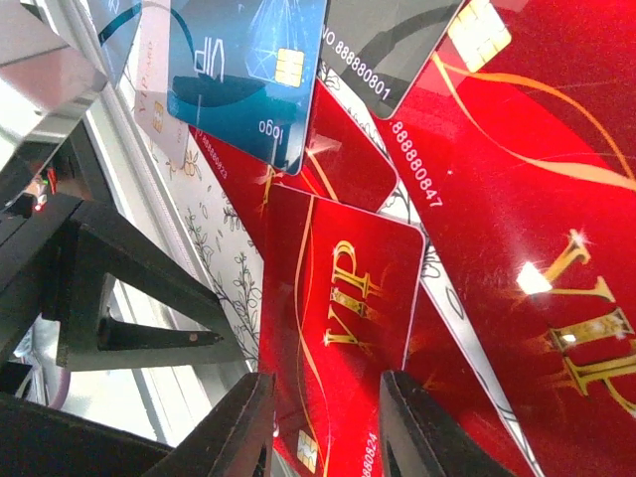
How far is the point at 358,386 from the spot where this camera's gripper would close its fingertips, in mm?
12

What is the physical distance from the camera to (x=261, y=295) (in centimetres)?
13.4

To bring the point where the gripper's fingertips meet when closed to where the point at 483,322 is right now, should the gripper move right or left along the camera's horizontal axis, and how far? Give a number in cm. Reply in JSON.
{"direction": "right", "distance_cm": 2.7}

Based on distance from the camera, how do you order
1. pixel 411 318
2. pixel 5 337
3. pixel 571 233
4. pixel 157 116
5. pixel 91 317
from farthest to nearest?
pixel 157 116 > pixel 91 317 > pixel 5 337 > pixel 411 318 > pixel 571 233

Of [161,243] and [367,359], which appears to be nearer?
[367,359]

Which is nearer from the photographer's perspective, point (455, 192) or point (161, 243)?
point (455, 192)

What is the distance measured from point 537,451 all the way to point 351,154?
0.07m

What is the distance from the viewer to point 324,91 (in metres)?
0.10

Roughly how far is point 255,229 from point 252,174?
0.02 meters

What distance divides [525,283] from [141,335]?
145mm

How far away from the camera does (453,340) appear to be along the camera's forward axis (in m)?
0.08

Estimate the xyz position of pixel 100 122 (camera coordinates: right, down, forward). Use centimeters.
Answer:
(-11.4, -6.1, 22.5)

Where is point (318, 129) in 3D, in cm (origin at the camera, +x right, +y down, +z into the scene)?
(0.0, -2.7, 10.5)

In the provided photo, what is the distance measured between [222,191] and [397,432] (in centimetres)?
9.6

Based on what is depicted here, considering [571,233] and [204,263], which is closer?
[571,233]

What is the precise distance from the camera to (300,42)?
0.347 feet

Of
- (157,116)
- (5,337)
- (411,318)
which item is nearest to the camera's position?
(411,318)

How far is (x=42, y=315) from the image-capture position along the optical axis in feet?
0.49

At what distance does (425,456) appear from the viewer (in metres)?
0.06

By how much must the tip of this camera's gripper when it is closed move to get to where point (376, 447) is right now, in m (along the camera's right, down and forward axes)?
(0.011, 0.016, 0.007)

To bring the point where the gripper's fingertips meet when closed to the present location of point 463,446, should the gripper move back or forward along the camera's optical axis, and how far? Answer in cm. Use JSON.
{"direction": "back", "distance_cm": 3.5}

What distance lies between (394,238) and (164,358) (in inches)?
4.52

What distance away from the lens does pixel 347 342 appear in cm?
10.6

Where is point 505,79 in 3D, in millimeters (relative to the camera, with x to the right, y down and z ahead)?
(31, -26, 70)

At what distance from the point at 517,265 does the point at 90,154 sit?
0.23 m

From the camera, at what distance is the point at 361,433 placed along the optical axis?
4.16 inches

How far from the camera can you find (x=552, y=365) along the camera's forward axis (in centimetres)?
7.0
